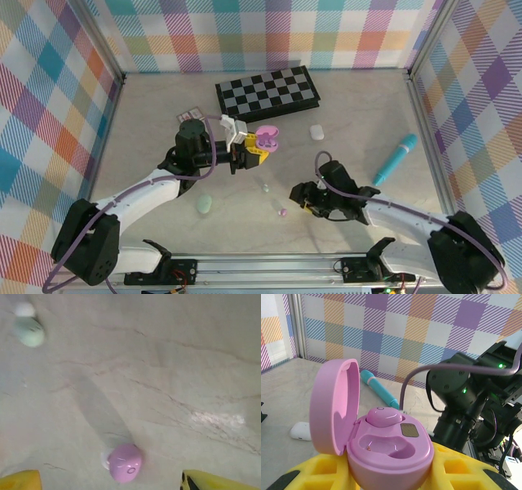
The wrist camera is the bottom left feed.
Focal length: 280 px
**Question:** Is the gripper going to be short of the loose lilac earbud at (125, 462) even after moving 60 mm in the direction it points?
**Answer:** no

